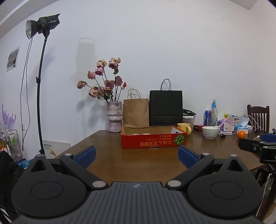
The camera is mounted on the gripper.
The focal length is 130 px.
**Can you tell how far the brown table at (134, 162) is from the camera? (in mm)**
~458 mm

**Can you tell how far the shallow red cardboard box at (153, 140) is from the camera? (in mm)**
~608 mm

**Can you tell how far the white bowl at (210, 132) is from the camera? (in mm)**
~695 mm

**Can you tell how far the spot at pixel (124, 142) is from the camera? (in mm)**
~602 mm

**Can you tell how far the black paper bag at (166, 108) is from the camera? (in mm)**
~973 mm

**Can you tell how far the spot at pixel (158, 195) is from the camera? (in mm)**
~51 mm

